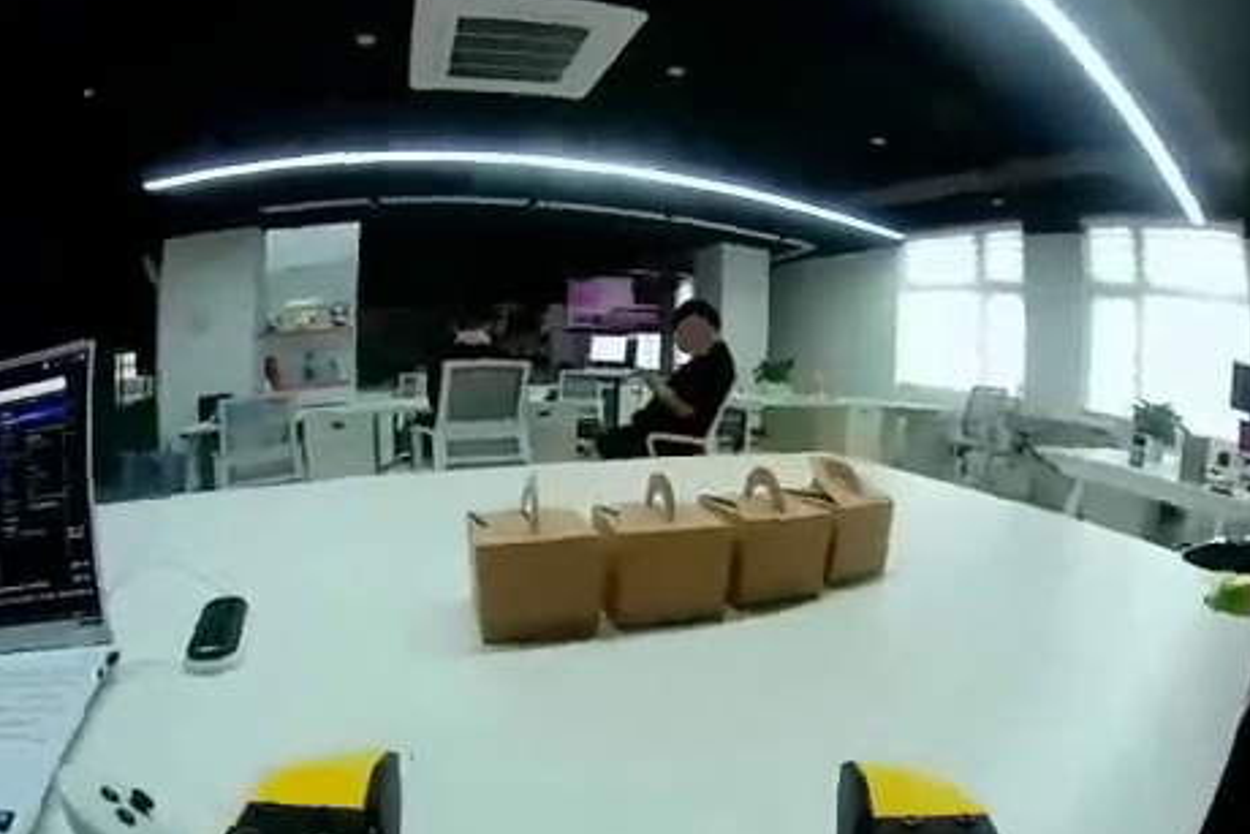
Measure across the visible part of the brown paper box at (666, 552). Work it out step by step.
Physical size ≈ 13.0 cm
Edge pixels: (655, 473), (676, 621)
Apparent size = √((676 - 655)² + (621 - 473)²) = 149 px
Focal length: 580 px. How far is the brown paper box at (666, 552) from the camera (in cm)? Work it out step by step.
Distance from the camera = focal length × physical size / apparent size = 580 × 13.0 / 149 = 50.6 cm
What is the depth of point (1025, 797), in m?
0.227
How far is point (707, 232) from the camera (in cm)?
600.6
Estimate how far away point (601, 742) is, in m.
0.318
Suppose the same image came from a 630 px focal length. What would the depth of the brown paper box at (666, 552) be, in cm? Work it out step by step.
Distance from the camera = focal length × physical size / apparent size = 630 × 13.0 / 149 = 55.0 cm
